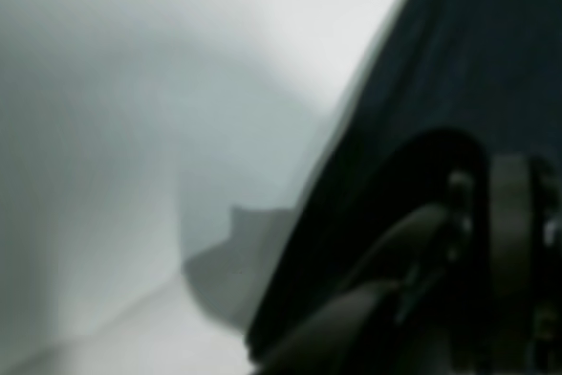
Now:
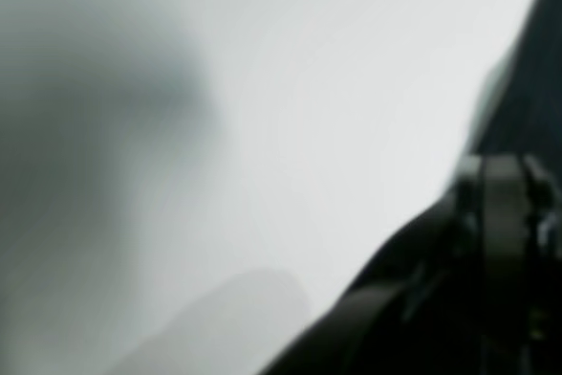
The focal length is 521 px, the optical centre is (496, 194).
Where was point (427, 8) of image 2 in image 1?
[236, 5]
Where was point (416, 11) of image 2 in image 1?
[217, 9]
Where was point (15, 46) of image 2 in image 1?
out of view
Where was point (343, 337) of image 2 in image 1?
on the gripper
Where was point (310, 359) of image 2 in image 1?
on the gripper
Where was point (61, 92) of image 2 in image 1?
out of view
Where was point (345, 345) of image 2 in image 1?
on the gripper
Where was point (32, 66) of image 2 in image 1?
out of view
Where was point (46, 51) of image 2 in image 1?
out of view
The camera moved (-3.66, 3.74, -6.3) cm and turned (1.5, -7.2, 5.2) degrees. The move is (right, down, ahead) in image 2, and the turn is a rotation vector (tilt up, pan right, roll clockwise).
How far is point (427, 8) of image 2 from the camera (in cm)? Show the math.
In image 1: (236, 5)
Lens distortion: small
With the camera's turn undone = (236, 5) rotated by (-1.5, 7.2, -5.2) degrees = (301, 50)
Shift in x = 301 - 427 = -126 px
Pixels from centre = 301 - 496 = -195 px
Depth = (focal length * move right - pixels from centre * move ahead) / shift = (521 * (-3.66) - (-195) * (-6.3)) / (-126) = (-1906.86 - 1228.5) / (-126) = -3135.36 / (-126) = 24.9 cm
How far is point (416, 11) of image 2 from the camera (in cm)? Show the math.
In image 1: (217, 9)
Lens distortion: small
With the camera's turn undone = (217, 9) rotated by (-1.5, 7.2, -5.2) degrees = (284, 56)
Shift in x = 284 - 416 = -132 px
Pixels from centre = 284 - 496 = -212 px
Depth = (focal length * move right - pixels from centre * move ahead) / shift = (521 * (-3.66) - (-212) * (-6.3)) / (-132) = (-1906.86 - 1335.6) / (-132) = -3242.46 / (-132) = 24.6 cm
